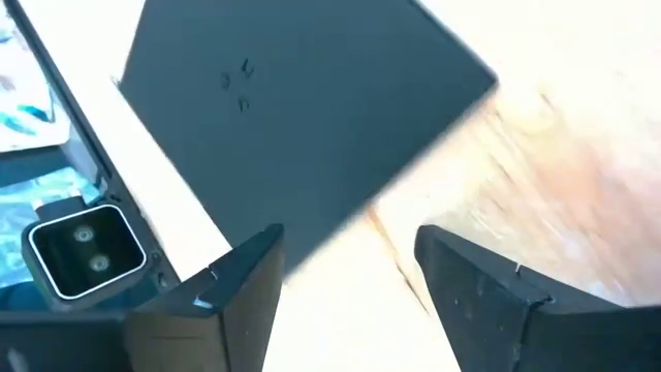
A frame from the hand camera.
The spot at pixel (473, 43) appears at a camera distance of 8.2 cm.
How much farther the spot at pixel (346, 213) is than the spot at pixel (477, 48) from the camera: 2.8 cm.
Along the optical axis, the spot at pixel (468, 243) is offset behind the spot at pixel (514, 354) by 2.5 cm.
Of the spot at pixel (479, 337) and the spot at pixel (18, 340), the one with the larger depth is the spot at pixel (479, 337).
